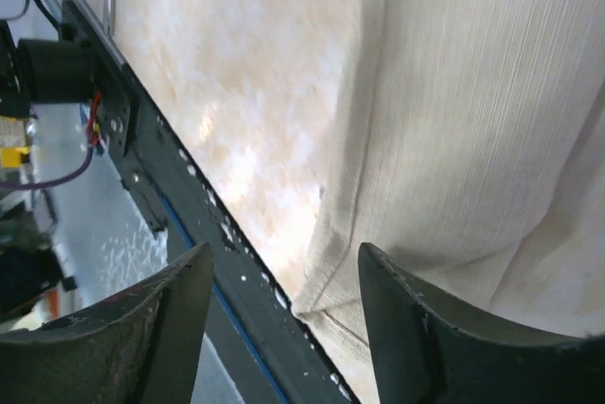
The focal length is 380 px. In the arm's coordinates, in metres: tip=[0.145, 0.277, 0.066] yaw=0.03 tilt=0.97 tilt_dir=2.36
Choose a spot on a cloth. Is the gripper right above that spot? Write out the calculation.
Cloth: at (496, 182)
Where the gripper would land: (337, 231)
Gap right in the picture ≈ 0.064 m
Gap up in the picture ≈ 0.032 m
Picture right, in the arm's axes = (cos(yaw), sin(yaw)) = (cos(0.03), sin(0.03)) = (1.000, 0.030)
Picture up, in the arm's axes = (-sin(yaw), cos(yaw)) = (-0.030, 1.000)
Move = gap right · picture right + gap up · picture up = 0.064 · (1.000, 0.030) + 0.032 · (-0.030, 1.000) = (0.063, 0.034) m
Target = tip + move = (0.145, 0.277) + (0.063, 0.034) = (0.208, 0.311) m
Distance to move = √(0.063² + 0.034²) = 0.072 m
Lined up (within 0.02 m)? 0.072 ≥ 0.02, so no
